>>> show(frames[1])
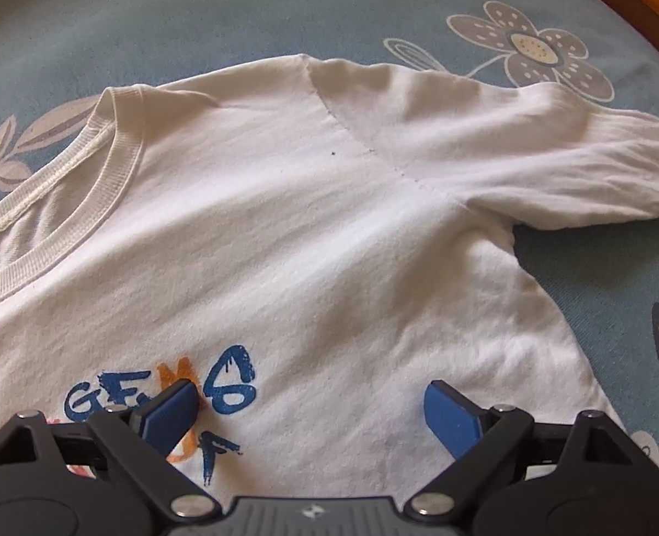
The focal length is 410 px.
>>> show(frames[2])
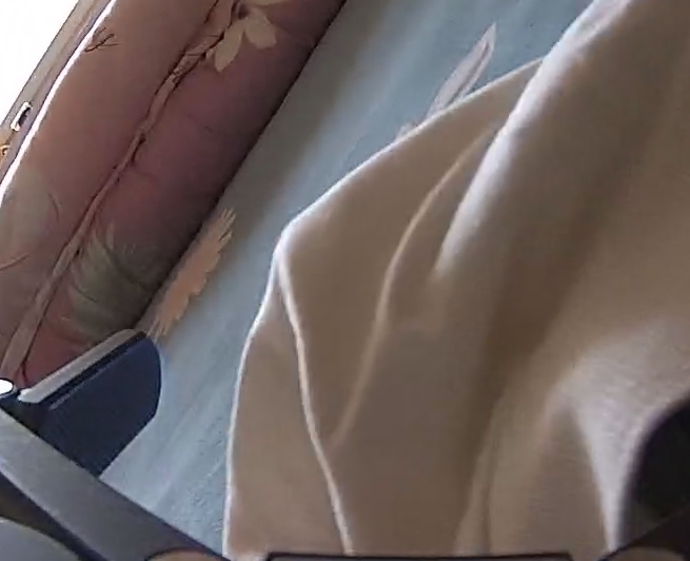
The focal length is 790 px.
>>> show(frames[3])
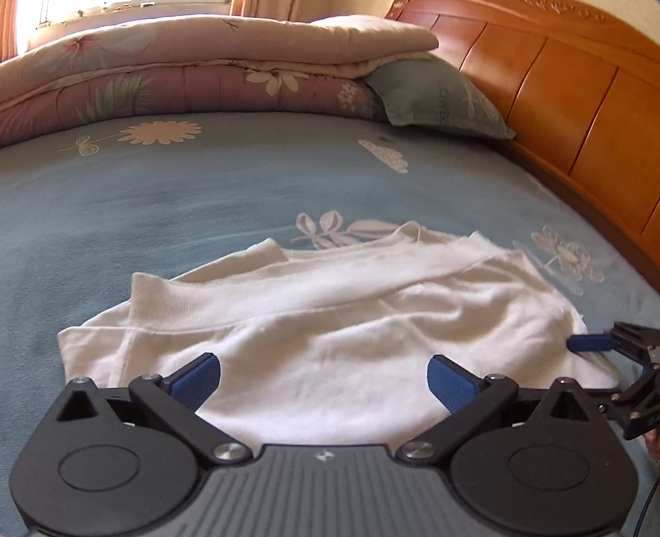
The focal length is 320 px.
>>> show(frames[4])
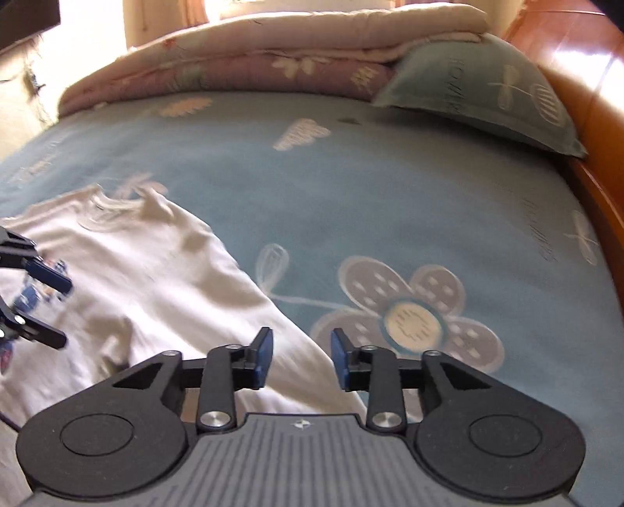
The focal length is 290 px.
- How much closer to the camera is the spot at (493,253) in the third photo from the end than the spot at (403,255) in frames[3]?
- 17 centimeters
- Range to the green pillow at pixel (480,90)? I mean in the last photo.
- 38 centimeters
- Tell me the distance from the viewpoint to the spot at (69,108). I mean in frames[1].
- 21 centimeters
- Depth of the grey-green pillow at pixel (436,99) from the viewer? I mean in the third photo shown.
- 67 centimeters
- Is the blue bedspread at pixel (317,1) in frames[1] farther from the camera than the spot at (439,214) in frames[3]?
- no
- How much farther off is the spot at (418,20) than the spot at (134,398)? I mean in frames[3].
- 99 centimeters
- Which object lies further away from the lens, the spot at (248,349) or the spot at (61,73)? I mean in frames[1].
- the spot at (61,73)
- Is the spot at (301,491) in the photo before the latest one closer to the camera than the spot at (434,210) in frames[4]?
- yes
